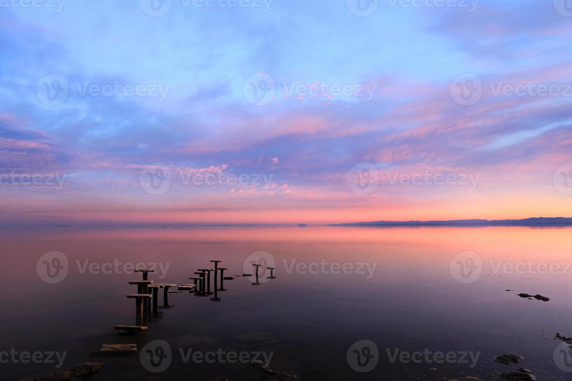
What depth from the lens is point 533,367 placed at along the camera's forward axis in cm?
1297

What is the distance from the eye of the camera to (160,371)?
12.8 metres

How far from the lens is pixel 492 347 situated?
49.9ft

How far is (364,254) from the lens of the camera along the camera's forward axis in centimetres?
5522

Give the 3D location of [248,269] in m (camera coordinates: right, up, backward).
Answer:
(-4.87, -10.12, -40.41)

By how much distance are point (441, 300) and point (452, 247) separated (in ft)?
156

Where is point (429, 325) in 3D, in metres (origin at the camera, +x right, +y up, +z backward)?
(8.42, -7.93, -18.52)

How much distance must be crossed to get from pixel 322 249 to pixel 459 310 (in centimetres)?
4346

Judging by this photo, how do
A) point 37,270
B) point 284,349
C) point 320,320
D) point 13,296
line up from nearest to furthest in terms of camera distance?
point 284,349, point 320,320, point 13,296, point 37,270

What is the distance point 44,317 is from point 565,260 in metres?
62.9

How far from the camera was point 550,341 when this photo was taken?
1588 cm

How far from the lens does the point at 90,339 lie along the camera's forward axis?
52.4 feet

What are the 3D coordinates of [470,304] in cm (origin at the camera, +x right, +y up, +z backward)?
(1355, -840, -2314)

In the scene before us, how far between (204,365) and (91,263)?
37650 millimetres

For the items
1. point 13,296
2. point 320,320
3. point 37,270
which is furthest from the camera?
point 37,270

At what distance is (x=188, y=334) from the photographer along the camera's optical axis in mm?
17000

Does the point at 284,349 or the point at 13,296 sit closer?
the point at 284,349

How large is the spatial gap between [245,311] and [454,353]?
12.7 m

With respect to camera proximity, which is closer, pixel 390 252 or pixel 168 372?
pixel 168 372

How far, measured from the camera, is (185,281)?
104 feet

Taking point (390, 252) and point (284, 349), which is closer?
point (284, 349)

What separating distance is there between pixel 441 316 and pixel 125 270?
3436 centimetres

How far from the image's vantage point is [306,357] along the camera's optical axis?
1405cm
